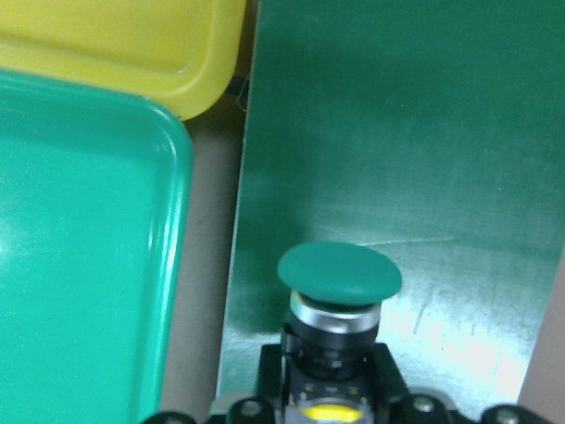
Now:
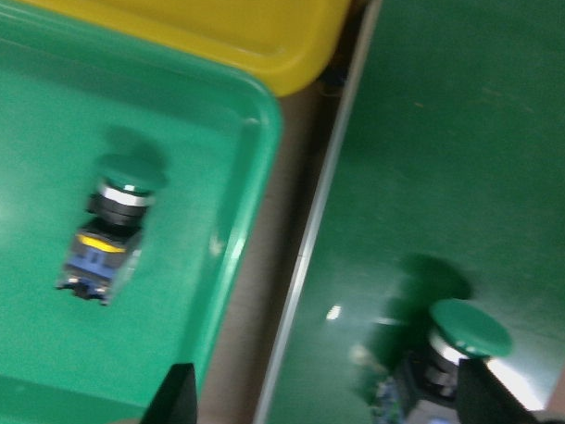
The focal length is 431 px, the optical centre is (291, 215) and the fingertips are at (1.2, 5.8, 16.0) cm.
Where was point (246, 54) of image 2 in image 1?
[153, 77]
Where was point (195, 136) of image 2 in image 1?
[112, 168]
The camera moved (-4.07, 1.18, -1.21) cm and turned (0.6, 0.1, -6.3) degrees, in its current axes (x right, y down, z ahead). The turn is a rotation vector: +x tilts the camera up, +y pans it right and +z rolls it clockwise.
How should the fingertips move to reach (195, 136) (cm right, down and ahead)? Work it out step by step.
Match in image 1: (112, 168)
Lens distortion: small
With the camera's turn undone = (112, 168) rotated by (-0.6, -0.1, 6.3) degrees = (117, 153)
Parallax in x = 117 - 195 = -78 px
Pixels from centre = 117 - 291 = -174 px
Depth = (focal length * move right - pixels from centre * move ahead) / parallax = (431 * (-4.07) - (-174) * (-1.21)) / (-78) = (-1754.17 - 210.54) / (-78) = -1964.71 / (-78) = 25.2 cm
Right of the camera = (x - centre x) * depth / focal length = (195 - 291) * 25.2 / 431 = -5.6 cm
Down from the camera = (y - centre y) * depth / focal length = (136 - 215) * 25.2 / 431 = -4.6 cm
From the fingertips = (right, down, depth) - fingertips = (-5.6, -4.6, 25.2) - (1.2, 5.8, 16.0) = (-6.8, -10.4, 9.2) cm
Between the fingers? no
